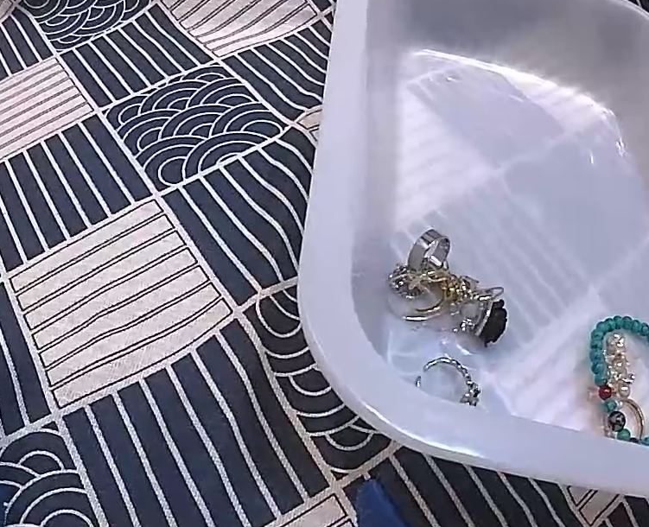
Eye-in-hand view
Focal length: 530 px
(1) Check if the point at x=492, y=64 is closer to camera than the point at x=264, y=477. (yes/no)
Solution: No
(2) Check if the point at x=442, y=426 is closer to camera than the point at x=447, y=384. (yes/no)
Solution: Yes
(3) What's the distance from my viewpoint to the point at x=389, y=353? [centimeters]
Solution: 19.7 cm
